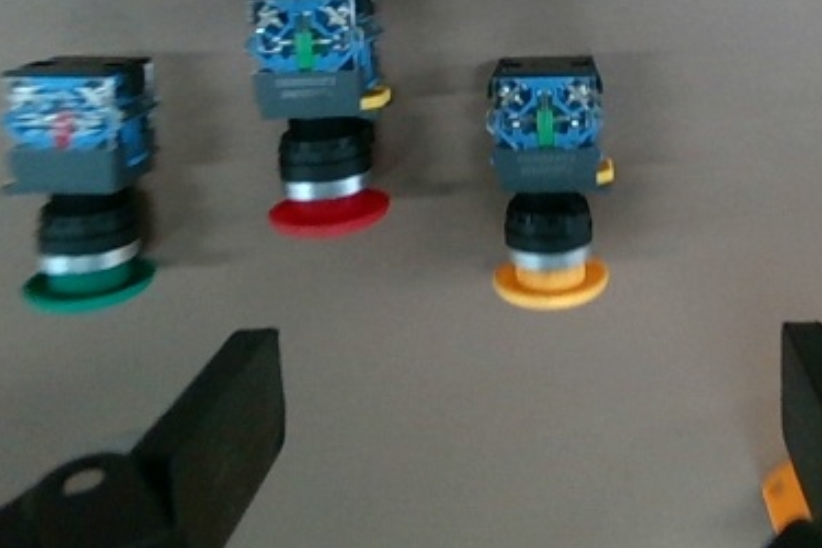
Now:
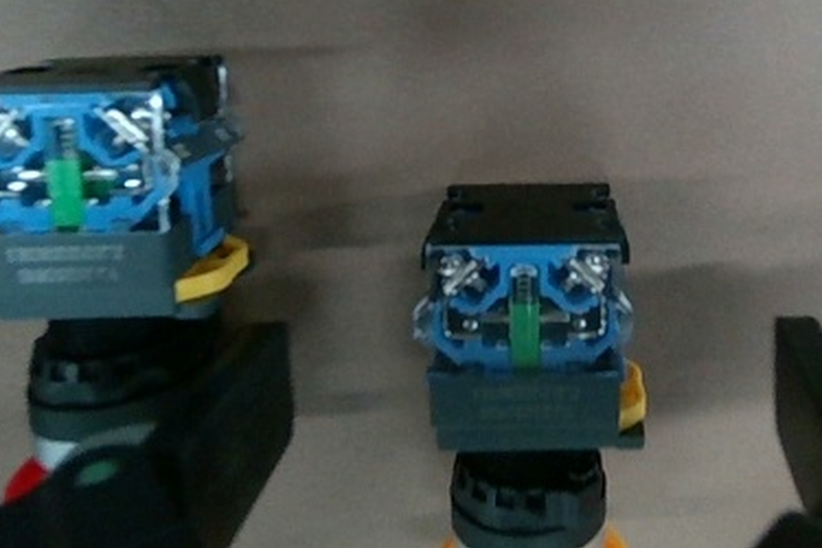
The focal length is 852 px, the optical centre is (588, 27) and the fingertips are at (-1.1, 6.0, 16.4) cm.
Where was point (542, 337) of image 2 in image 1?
[554, 129]
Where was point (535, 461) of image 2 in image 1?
[551, 199]
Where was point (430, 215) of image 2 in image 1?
[491, 71]
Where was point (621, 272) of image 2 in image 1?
[596, 94]
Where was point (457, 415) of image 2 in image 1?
[509, 172]
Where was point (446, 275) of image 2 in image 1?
[501, 96]
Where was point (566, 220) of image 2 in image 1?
[567, 68]
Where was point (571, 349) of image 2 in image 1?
[570, 136]
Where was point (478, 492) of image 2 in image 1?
[521, 218]
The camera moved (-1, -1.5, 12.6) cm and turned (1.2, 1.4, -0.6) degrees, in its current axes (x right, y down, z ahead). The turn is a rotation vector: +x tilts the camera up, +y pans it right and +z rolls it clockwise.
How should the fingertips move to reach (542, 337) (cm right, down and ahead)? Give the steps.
Same point in image 1: (554, 129)
Lens distortion: small
Corrected for the turn = (554, 129) rotated by (-1.2, -1.4, 0.6) degrees = (532, 147)
Shift in y = 147 − 337 = -190 px
Pixels from centre = 147 − 27 = 120 px
Depth = (focal length × move down − pixels from centre × move ahead) / shift = (852 × (-1.5) − 120 × 12.6) / (-190) = (-1278 − 1512) / (-190) = -2790 / (-190) = 14.7 cm
Right of the camera = (x − centre x) × depth / focal length = (542 − 588) × 14.7 / 852 = -0.8 cm
Down from the camera = (y − centre y) × depth / focal length = (337 − 27) × 14.7 / 852 = 5.3 cm
Offset = (right, down, depth) − fingertips = (-0.8, 5.3, 14.7) − (-1.1, 6.0, 16.4) = (0.3, -0.7, -1.7) cm
Would the fingertips close on that exact spot? yes
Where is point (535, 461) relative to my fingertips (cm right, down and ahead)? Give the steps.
Same point in image 1: (551, 199)
Lens distortion: small
Corrected for the turn = (551, 199) rotated by (-1.2, -1.4, 0.6) degrees = (528, 217)
Shift in y = 217 − 461 = -244 px
Pixels from centre = 217 − 27 = 190 px
Depth = (focal length × move down − pixels from centre × move ahead) / shift = (852 × (-1.5) − 190 × 12.6) / (-244) = (-1278 − 2394) / (-244) = -3672 / (-244) = 15.0 cm
Right of the camera = (x − centre x) × depth / focal length = (535 − 588) × 15.0 / 852 = -0.9 cm
Down from the camera = (y − centre y) × depth / focal length = (461 − 27) × 15.0 / 852 = 7.6 cm
Offset = (right, down, depth) − fingertips = (-0.9, 7.6, 15.0) − (-1.1, 6.0, 16.4) = (0.2, 1.6, -1.4) cm
Would the fingertips close on that exact spot? maybe
